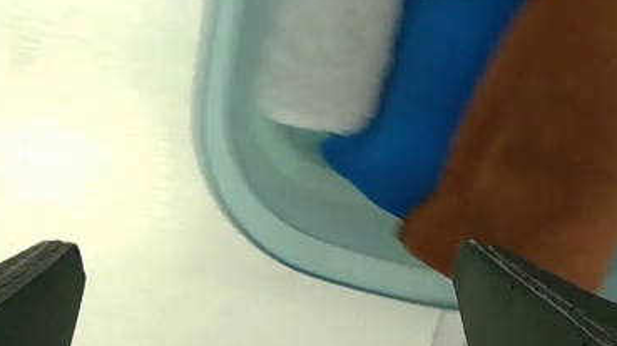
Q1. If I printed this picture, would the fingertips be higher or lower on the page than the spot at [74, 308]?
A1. Higher

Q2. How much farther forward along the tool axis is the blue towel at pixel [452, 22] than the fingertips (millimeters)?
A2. 146

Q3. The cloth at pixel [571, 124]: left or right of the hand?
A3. right

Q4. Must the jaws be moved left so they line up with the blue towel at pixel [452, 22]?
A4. No

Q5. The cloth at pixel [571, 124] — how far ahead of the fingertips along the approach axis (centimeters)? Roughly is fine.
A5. 9

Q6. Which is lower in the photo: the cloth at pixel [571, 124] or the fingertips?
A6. The fingertips

